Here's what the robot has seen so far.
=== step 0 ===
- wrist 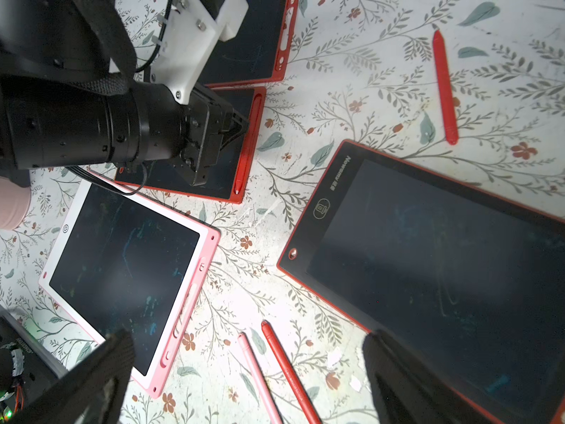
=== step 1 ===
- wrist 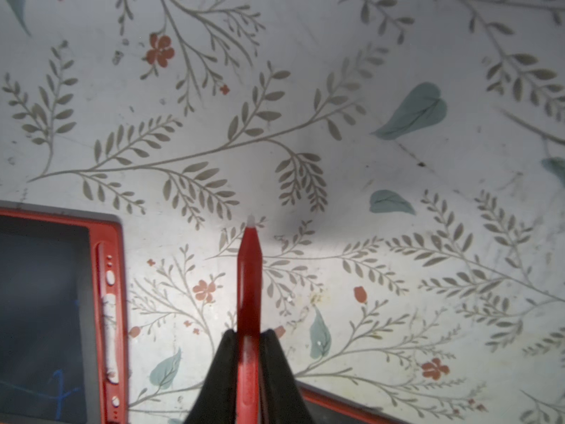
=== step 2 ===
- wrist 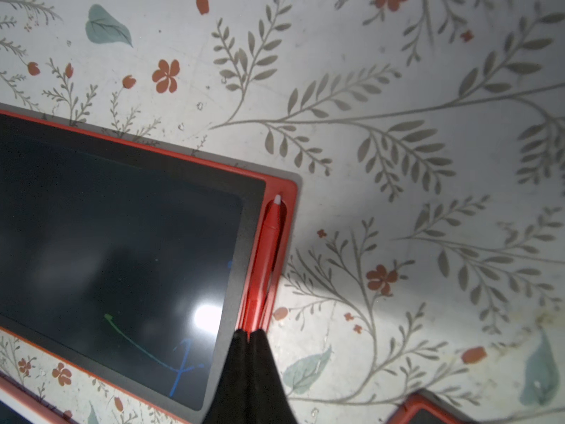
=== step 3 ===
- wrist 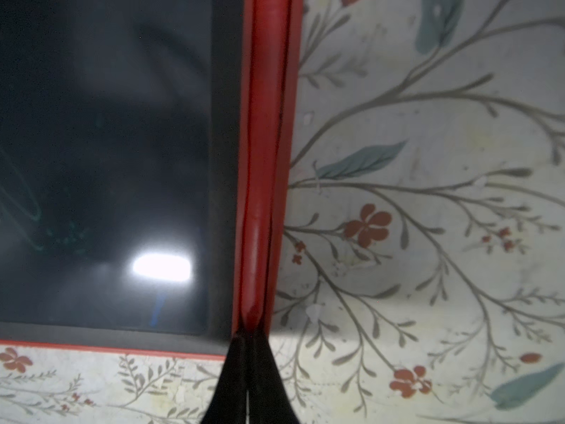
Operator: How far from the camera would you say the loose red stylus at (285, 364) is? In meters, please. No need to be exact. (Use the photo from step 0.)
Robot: 0.23 metres
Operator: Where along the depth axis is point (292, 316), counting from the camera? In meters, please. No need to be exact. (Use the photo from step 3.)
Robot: 0.10 metres
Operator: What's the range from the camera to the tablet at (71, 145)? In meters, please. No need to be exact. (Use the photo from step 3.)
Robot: 0.07 metres
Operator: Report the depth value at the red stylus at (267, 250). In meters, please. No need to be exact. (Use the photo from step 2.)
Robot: 0.12 metres
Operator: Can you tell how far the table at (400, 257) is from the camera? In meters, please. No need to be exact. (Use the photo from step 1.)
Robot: 0.13 metres
